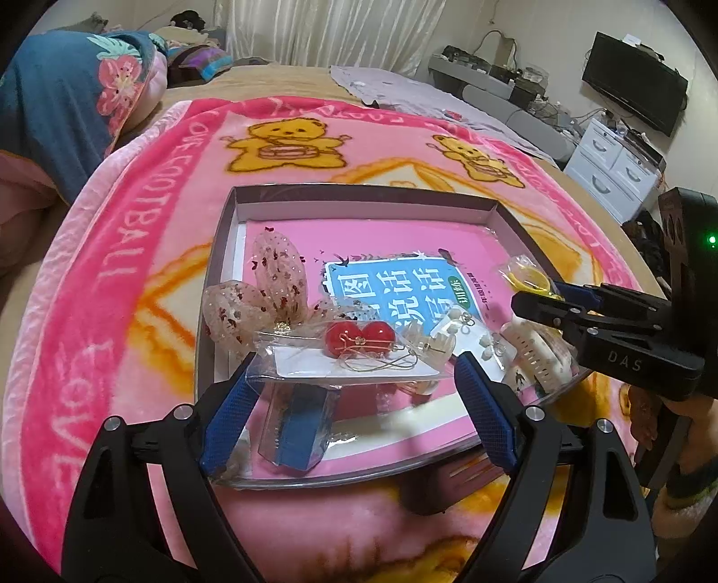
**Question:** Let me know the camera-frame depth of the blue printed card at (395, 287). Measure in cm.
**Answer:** Roughly 21.9 cm.

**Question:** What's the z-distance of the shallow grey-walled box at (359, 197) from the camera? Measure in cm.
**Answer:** 26.1 cm.

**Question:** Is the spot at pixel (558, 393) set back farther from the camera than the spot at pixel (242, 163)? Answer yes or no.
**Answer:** No

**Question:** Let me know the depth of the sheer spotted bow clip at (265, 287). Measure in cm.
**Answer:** That's 15.9 cm.

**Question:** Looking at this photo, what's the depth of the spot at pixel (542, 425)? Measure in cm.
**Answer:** The camera is 5.9 cm from the spot at pixel (542, 425).

